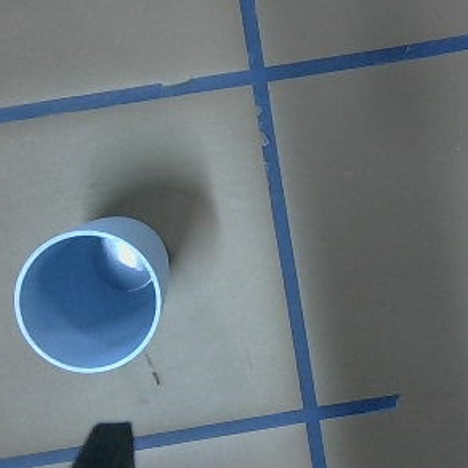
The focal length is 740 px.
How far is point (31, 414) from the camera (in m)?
0.517
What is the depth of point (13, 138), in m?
0.492
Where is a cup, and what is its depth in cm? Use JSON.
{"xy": [88, 300], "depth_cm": 48.8}
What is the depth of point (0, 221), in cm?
49.9
